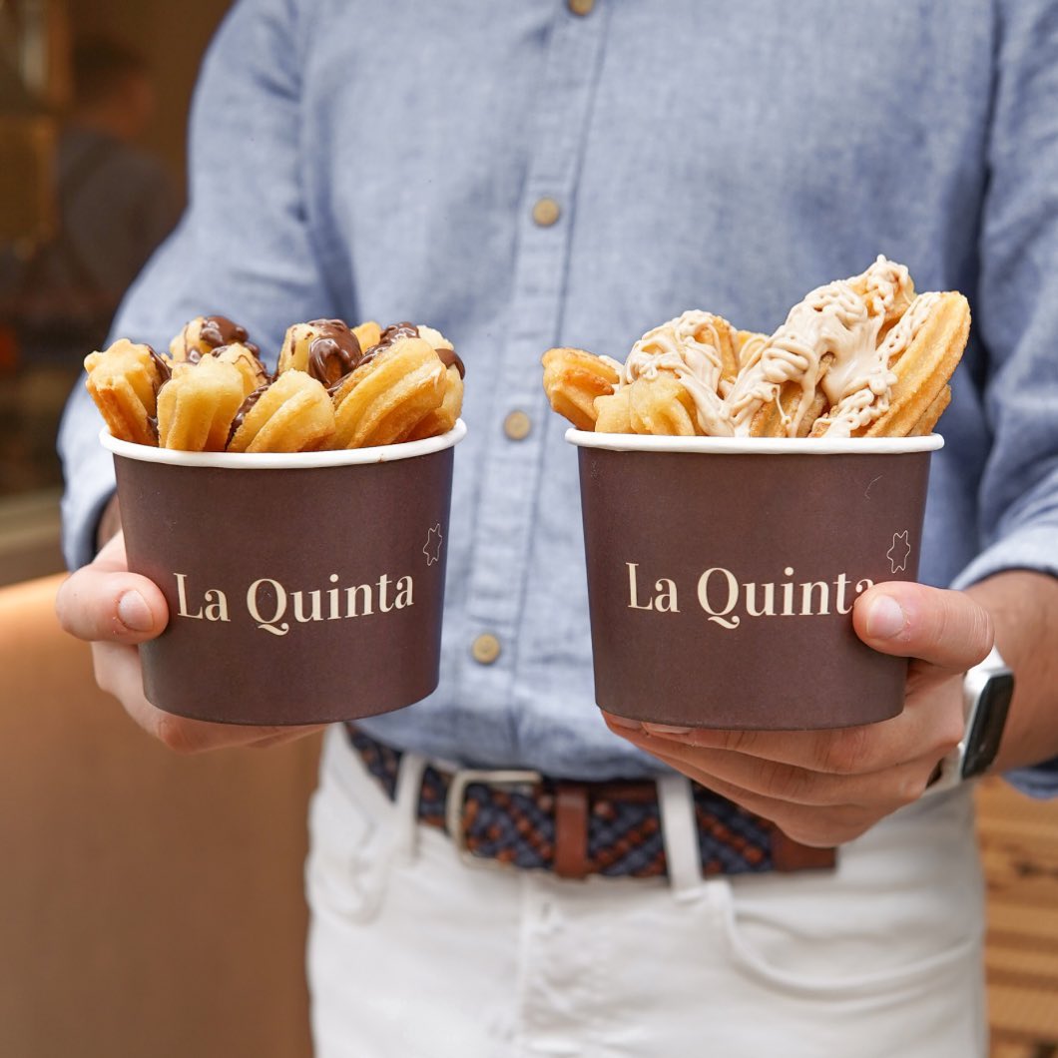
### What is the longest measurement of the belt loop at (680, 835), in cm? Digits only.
4.8

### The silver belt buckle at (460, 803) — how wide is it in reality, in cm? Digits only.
3.9

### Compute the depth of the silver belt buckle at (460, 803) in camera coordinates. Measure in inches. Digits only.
32.5

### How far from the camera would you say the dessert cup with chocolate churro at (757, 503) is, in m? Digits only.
0.631

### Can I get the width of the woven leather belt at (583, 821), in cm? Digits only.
3.7

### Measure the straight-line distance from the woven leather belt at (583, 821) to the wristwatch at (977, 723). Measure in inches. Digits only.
6.6

